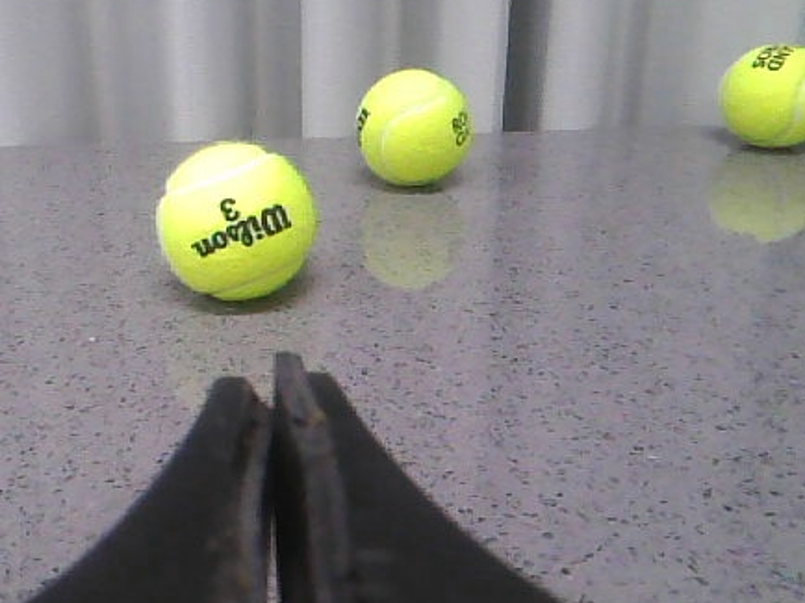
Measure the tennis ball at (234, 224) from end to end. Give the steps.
Actual size ≈ 6.5 cm
Edge pixels: (211, 294), (260, 148)
Size in the image = √((260 − 211)² + (294 − 148)²) = 154 px
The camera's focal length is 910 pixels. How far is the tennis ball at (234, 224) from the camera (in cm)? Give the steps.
Depth = focal length × actual size ÷ size in the image = 910 × 6.5 ÷ 154 = 38.4 cm
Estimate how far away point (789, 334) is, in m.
0.353
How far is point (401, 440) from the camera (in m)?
0.293
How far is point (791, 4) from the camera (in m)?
0.634
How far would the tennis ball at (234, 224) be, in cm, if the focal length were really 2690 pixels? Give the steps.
Depth = focal length × actual size ÷ size in the image = 2690 × 6.5 ÷ 154 = 113.5 cm
